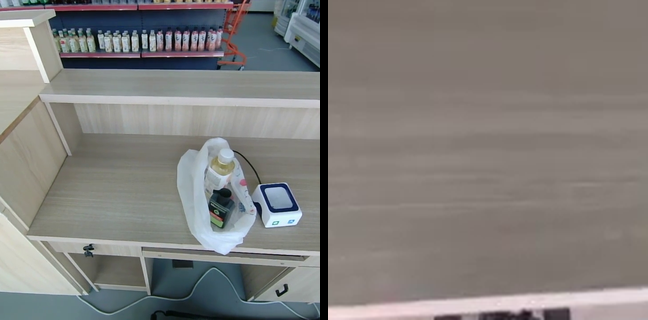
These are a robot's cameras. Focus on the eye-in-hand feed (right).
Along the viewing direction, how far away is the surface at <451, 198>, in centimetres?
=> 46.3 centimetres
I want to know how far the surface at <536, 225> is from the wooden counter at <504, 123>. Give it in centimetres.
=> 8.0 centimetres
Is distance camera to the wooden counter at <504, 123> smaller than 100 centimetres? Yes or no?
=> Yes
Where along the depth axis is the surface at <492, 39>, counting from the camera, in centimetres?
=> 54.3 centimetres
